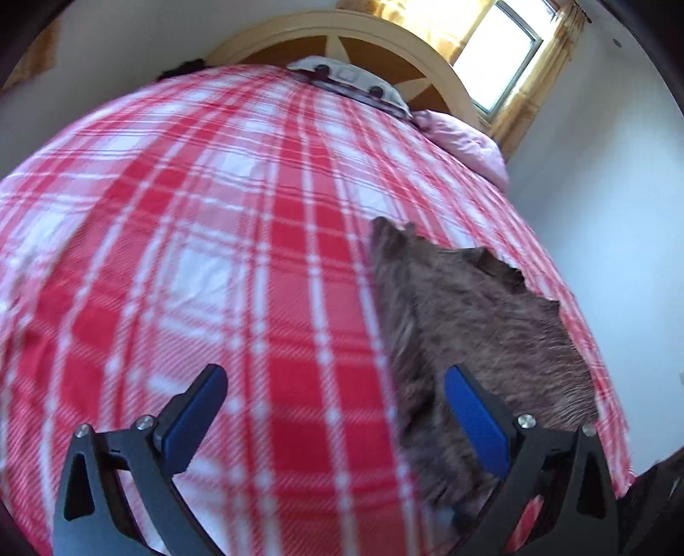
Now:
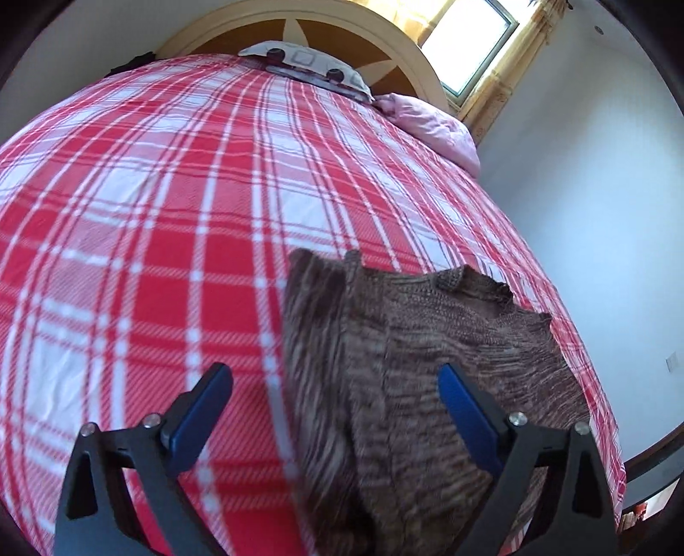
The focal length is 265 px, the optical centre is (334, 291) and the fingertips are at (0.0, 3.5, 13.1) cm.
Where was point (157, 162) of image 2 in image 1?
[260, 153]
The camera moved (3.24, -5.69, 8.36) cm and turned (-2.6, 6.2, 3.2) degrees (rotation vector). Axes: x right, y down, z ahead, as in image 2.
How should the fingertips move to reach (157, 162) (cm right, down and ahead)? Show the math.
Match in image 1: (260, 153)
Lens distortion: too large to triangulate
Depth ≈ 17.6 cm
Right of the camera ≈ -15.9 cm
Down from the camera ≈ -11.5 cm
From the fingertips = (right, down, depth) - fingertips = (-15.9, -11.5, 17.6) - (0.0, 3.5, 13.1) = (-15.9, -15.0, 4.5) cm
Would closing now pinch that exact spot? no
